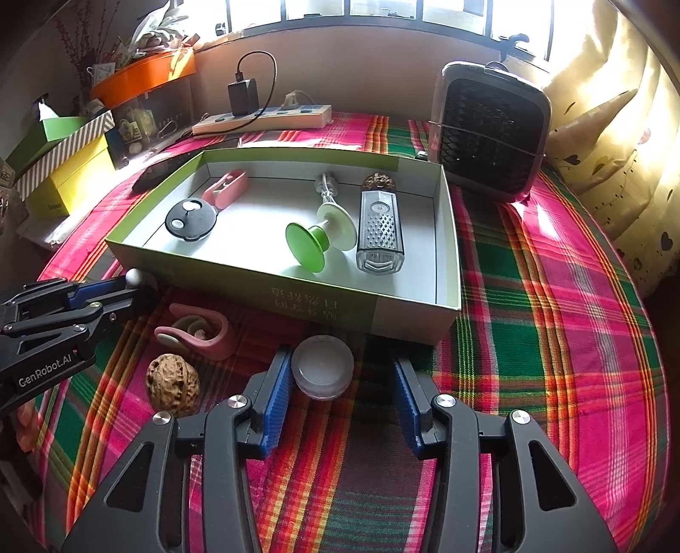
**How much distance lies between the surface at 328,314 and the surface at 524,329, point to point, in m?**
Approximately 0.124 m.

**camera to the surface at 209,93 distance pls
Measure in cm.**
I'd estimate 46.4 cm.

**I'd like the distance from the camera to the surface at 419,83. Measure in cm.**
Its depth is about 37.9 cm.

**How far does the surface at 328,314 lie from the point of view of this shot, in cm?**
Its depth is about 12.9 cm.

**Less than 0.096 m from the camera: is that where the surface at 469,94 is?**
no

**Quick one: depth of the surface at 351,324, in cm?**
Somewhere near 13.1 cm.

